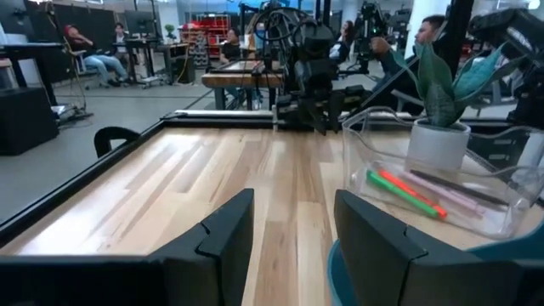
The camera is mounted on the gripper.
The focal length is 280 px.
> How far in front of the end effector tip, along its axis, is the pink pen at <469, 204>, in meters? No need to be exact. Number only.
0.27
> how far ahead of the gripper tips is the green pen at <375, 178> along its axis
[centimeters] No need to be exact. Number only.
34
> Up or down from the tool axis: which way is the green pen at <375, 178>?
down
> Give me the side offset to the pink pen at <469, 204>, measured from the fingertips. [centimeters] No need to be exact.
right by 29
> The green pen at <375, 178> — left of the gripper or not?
No.
